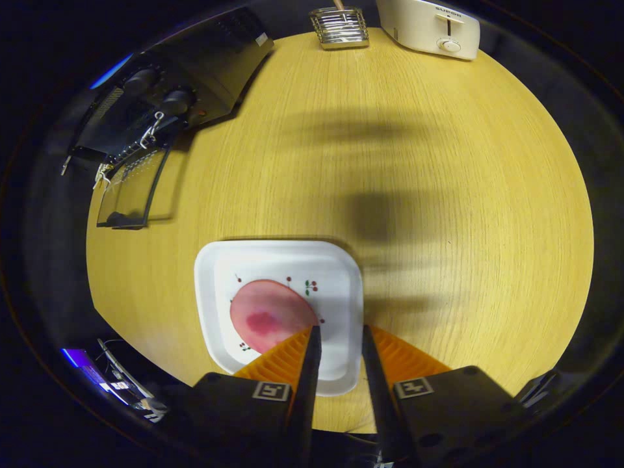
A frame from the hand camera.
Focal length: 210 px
[INFO] pixel (491, 199) z-depth: 13.1 centimetres
[INFO] pixel (365, 199) distance to camera: 16.1 centimetres
[INFO] sensor-to-round pink slice @ (270, 316) distance: 16.2 centimetres
[INFO] depth of the white square plate @ (279, 260): 17.0 centimetres
[INFO] farther of pixel (178, 316) and pixel (492, 348): pixel (178, 316)
